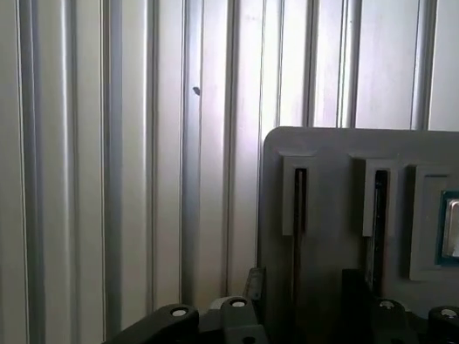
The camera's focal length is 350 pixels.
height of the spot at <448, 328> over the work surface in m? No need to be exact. Its height is 0.09 m.
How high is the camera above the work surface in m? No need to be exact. The camera is at 0.18 m.
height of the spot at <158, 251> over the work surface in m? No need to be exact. Its height is 0.00 m.
